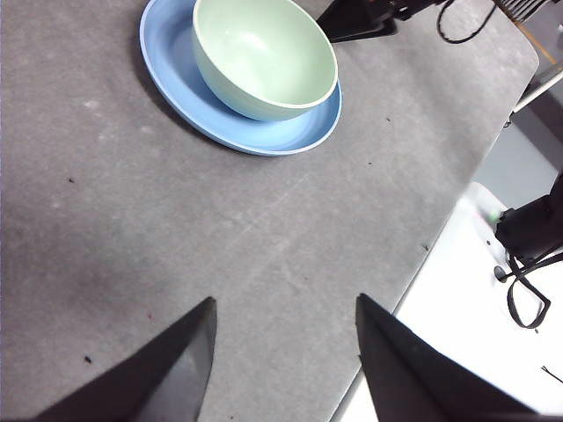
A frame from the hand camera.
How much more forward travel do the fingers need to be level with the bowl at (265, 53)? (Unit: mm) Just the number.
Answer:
349
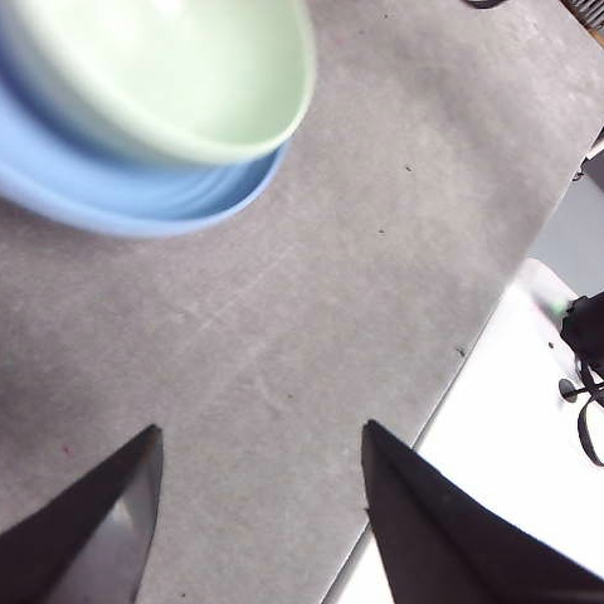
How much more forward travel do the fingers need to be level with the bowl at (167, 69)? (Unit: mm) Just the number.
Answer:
256
